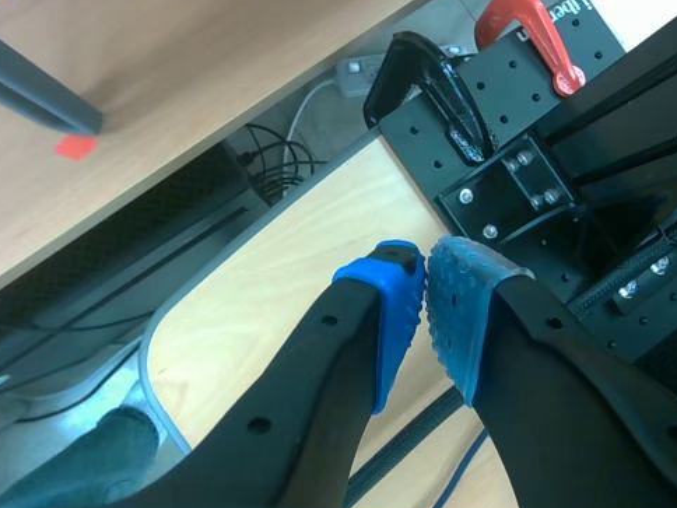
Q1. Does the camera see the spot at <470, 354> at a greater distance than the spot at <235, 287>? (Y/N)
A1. N

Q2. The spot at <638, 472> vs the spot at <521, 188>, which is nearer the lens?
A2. Of the spot at <638, 472> and the spot at <521, 188>, the lower depth value goes to the spot at <638, 472>.

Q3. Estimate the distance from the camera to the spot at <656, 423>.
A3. The z-distance from the camera to the spot at <656, 423> is 0.066 m.

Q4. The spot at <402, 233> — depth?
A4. As far as I can tell, the spot at <402, 233> is 0.396 m from the camera.

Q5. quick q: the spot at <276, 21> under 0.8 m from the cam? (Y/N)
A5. Y

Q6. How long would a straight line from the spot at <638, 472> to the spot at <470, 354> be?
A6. The spot at <470, 354> lies at a distance from the spot at <638, 472> of about 0.050 m.

